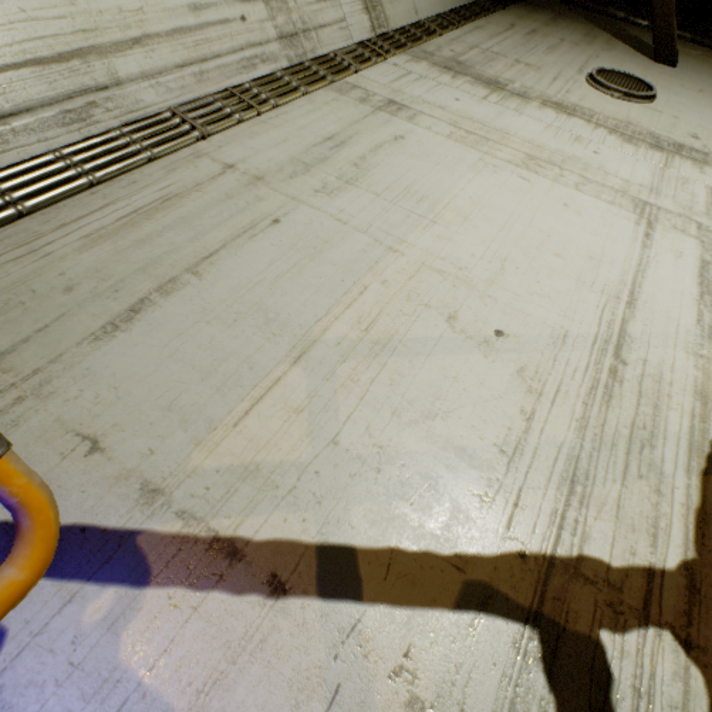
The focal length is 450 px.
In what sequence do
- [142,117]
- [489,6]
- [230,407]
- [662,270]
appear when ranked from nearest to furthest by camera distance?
[230,407], [662,270], [142,117], [489,6]

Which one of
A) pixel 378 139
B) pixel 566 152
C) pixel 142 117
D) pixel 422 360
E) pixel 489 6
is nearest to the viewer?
pixel 422 360

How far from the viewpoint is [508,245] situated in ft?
9.09

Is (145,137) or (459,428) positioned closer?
(459,428)

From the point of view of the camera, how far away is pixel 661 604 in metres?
1.54

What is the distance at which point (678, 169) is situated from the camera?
388 centimetres

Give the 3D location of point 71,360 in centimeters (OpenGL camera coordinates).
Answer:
(-112, -1, -186)

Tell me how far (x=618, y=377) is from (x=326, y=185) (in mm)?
2054

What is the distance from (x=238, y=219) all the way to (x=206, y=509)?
1641 millimetres

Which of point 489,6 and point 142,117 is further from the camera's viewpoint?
point 489,6

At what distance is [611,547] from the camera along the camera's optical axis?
1.65 m

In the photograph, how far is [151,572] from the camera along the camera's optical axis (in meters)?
1.43

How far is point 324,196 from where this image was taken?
283 centimetres

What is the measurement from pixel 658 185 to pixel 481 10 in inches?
183

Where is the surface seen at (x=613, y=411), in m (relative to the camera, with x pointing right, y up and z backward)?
(1.18, -0.25, -2.04)

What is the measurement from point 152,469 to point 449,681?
115 centimetres

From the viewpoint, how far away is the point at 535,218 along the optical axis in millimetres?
3019

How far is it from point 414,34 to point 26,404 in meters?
5.48

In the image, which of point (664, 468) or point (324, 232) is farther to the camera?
point (324, 232)

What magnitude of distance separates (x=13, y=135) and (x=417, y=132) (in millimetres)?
2679

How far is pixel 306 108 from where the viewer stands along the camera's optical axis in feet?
11.8

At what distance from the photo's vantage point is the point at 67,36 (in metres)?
2.67

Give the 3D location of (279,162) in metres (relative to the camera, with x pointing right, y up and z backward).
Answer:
(-0.51, 1.30, -3.02)
